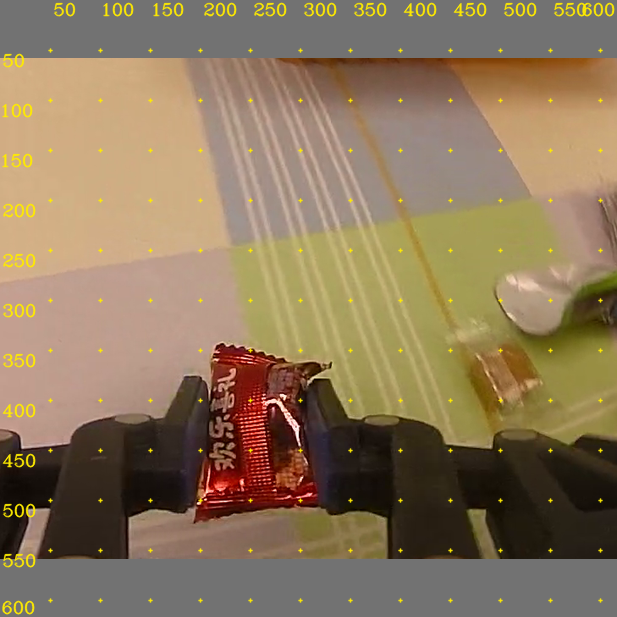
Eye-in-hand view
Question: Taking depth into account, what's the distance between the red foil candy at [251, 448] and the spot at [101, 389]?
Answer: 8.1cm

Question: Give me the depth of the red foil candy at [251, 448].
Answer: 14.7cm

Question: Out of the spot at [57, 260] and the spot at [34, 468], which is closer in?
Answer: The spot at [34, 468]

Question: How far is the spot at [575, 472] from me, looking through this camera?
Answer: 8.7cm

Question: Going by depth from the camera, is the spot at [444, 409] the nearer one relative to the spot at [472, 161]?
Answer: Yes

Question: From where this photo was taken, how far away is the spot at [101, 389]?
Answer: 20.5cm

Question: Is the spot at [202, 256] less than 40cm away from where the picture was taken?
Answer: Yes

